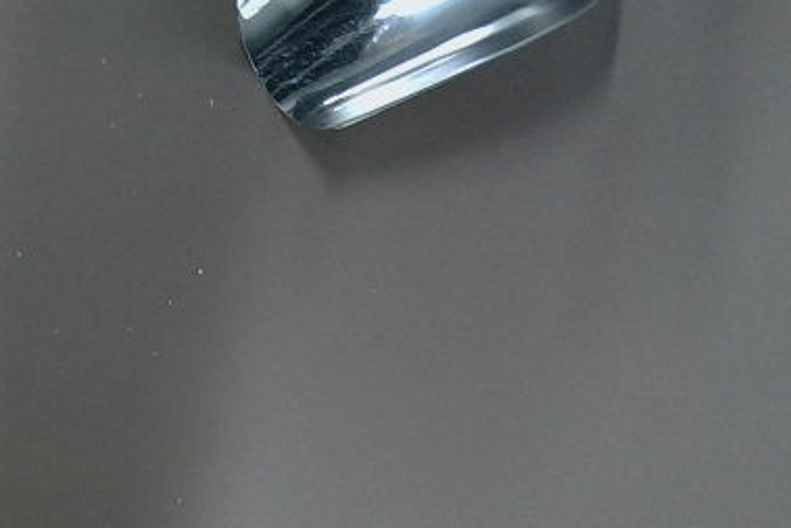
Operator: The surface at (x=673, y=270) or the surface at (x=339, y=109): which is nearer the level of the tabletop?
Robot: The surface at (x=673, y=270).
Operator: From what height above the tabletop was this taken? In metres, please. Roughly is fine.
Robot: Approximately 0.36m.
